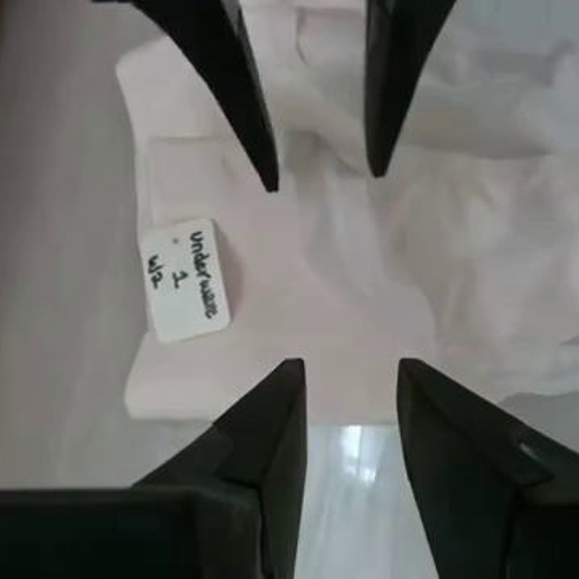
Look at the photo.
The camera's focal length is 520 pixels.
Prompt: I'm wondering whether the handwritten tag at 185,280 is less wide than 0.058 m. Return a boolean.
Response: True

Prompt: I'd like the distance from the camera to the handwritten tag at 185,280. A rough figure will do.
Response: 0.21 m

